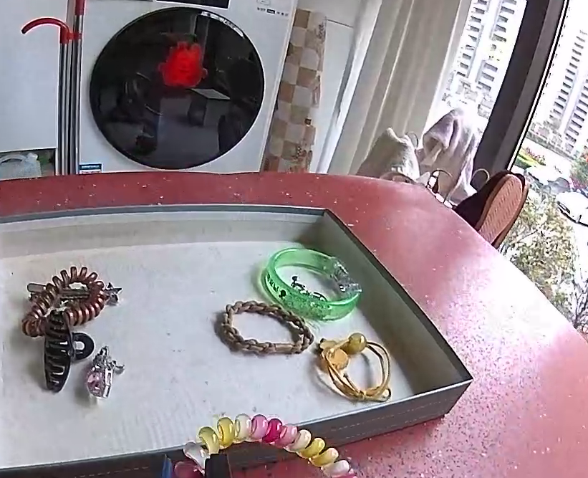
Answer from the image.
How far off is the spot at pixel [445, 264] from the spot at pixel [233, 244]? Measure in inches. about 9.8 inches
From this vantage point, how far off is the spot at pixel [387, 382]? Measure in inches. about 10.7 inches
Which sits further from the lens, the spot at pixel [233, 244] or the spot at pixel [354, 26]? the spot at pixel [354, 26]
